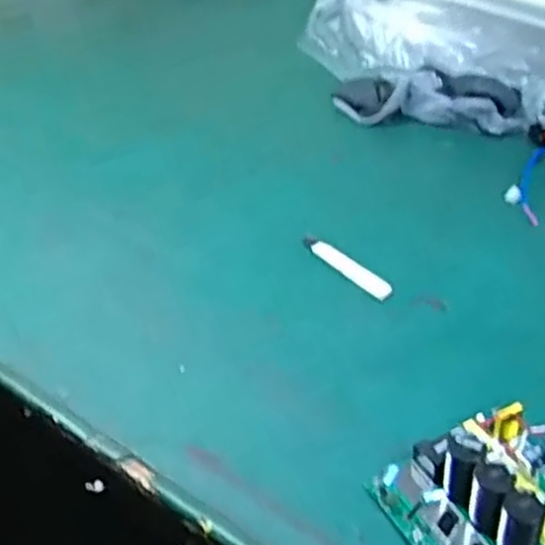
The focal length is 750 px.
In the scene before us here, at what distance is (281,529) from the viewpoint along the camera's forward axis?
567mm

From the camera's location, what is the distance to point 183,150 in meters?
1.100

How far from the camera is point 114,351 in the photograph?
746 mm

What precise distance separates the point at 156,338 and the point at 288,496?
0.241 metres

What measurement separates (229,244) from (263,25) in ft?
3.067

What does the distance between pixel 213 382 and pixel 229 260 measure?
0.225 metres

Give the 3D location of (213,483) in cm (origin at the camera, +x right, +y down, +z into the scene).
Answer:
(-4.7, 17.2, 60.6)

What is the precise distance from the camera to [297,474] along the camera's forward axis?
0.624 metres

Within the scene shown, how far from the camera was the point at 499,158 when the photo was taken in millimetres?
993

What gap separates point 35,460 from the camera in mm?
1047

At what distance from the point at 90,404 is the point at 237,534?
202 mm

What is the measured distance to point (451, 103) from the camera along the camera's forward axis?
105.2cm

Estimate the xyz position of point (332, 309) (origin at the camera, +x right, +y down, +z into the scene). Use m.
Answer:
(0.063, 0.040, 0.789)

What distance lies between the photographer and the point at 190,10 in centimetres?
172.0

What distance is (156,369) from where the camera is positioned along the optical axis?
2.364ft

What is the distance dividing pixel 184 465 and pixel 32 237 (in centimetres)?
44.5

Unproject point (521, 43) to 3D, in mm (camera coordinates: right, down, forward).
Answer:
(376, -342, 1142)
